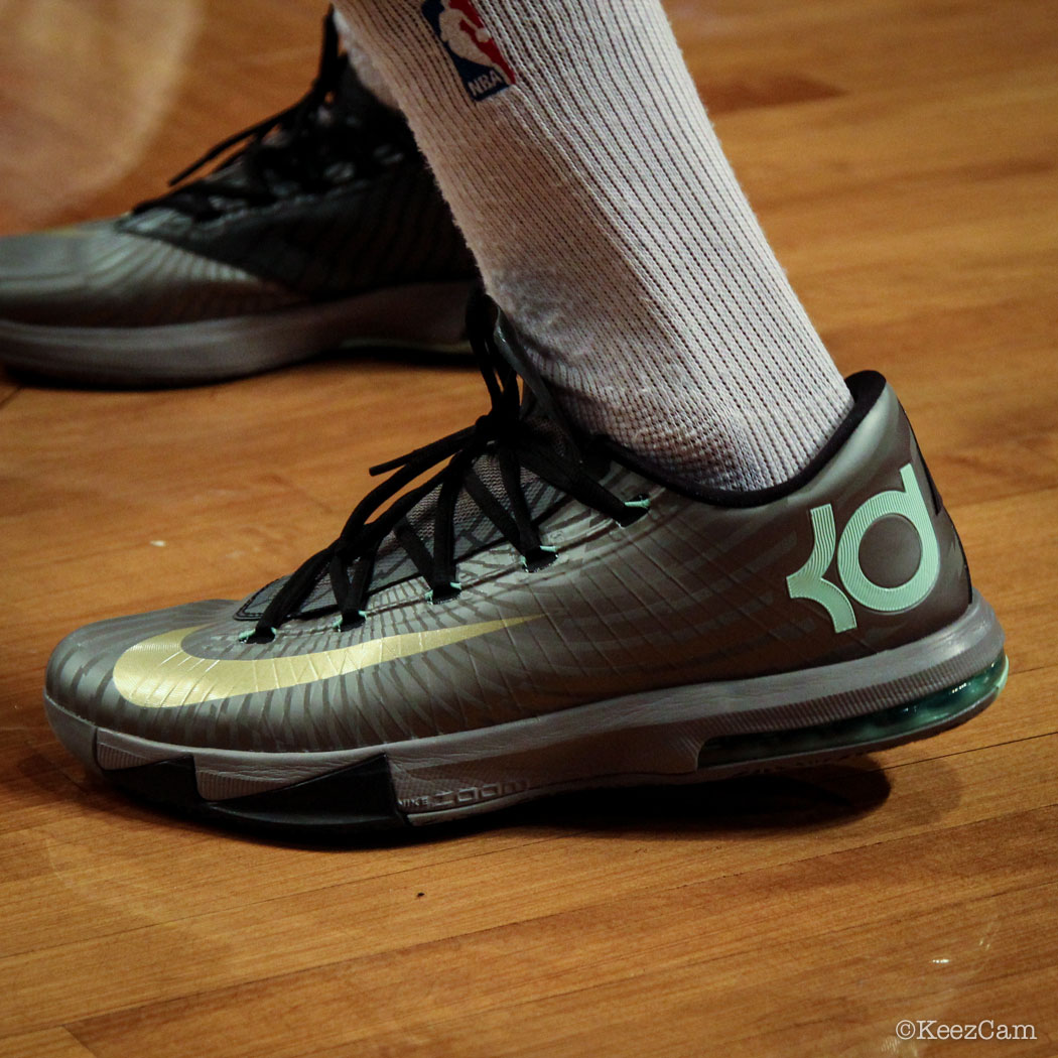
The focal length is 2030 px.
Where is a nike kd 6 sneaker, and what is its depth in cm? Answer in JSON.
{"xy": [548, 628], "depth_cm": 65.8}
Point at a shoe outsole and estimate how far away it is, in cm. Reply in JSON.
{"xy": [564, 760], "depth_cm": 66.9}
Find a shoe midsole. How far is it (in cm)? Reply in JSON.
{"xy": [585, 734], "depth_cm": 66.3}
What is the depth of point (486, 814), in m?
0.68
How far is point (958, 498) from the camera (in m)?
0.87
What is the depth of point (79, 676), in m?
0.70
